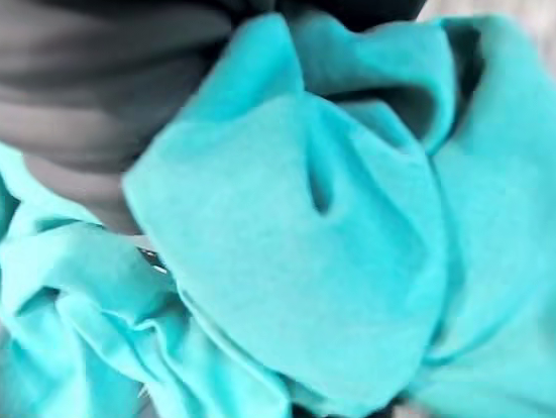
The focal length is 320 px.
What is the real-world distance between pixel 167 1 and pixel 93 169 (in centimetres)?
2.9

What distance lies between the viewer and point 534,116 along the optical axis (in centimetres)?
5.6

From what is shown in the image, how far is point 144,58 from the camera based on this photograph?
0.056 meters

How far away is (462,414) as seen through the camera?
0.226ft

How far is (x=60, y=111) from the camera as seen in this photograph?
0.178 feet

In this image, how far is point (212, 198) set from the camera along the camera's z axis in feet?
0.159

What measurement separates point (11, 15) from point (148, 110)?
31 millimetres

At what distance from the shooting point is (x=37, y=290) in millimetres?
81

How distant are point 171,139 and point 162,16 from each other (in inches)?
0.81

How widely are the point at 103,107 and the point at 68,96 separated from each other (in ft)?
0.038

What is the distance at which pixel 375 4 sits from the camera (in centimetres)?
6.8

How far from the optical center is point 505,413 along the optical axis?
66 mm

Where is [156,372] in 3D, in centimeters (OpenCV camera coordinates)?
(-3.1, 4.1, 7.9)

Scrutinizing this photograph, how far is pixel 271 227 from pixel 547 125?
5.0 cm

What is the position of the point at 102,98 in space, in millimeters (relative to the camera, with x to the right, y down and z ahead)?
(-29, -18, 52)

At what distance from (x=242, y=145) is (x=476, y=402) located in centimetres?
7.0

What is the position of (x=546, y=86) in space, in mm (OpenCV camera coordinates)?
(44, -20, 55)

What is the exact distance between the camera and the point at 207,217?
0.049m
